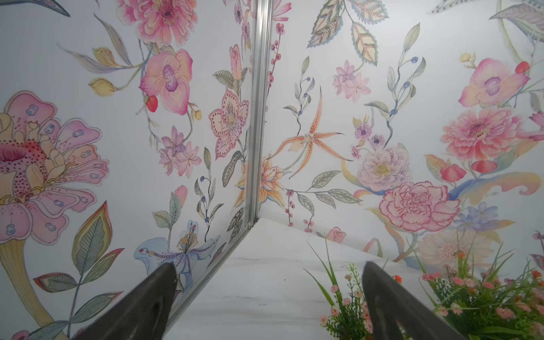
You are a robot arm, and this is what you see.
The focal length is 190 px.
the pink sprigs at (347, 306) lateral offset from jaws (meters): right 0.103
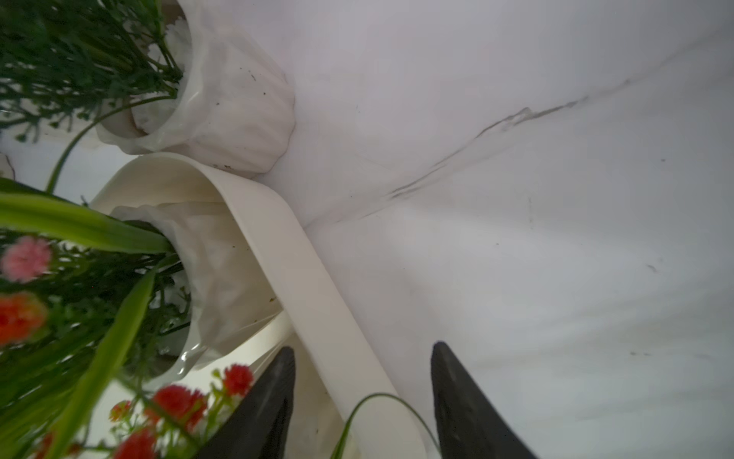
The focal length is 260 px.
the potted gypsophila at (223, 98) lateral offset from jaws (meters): left 0.071
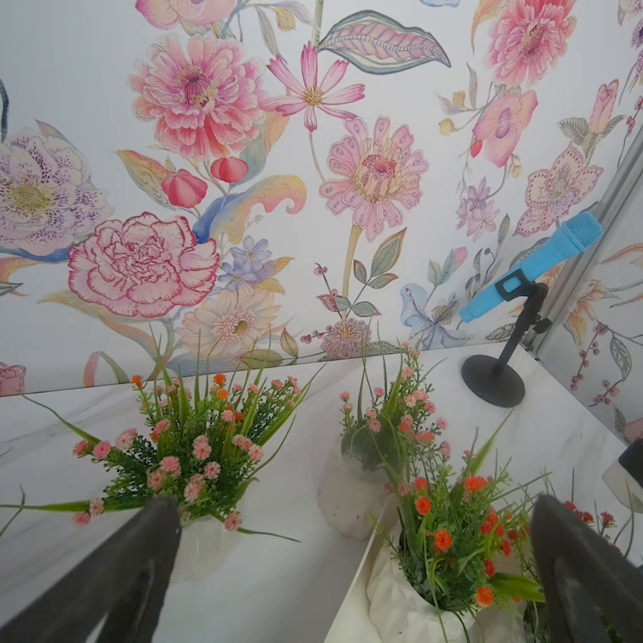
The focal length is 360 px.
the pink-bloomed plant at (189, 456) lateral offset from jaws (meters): left 0.114
